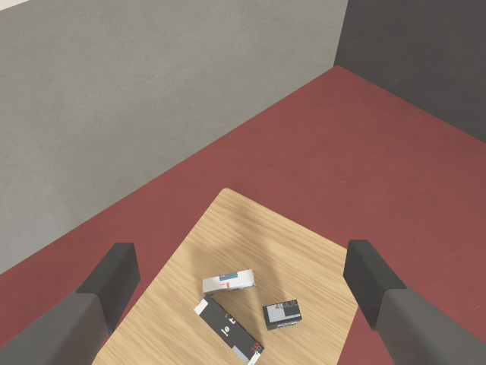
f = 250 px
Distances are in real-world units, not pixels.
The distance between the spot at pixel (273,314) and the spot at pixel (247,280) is 0.106 meters.
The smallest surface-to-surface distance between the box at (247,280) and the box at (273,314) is 0.045 meters.
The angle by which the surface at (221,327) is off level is 0°.
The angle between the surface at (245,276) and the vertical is 90°.
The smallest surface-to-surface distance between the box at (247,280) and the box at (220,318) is 0.006 meters.
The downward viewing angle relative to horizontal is 57°.
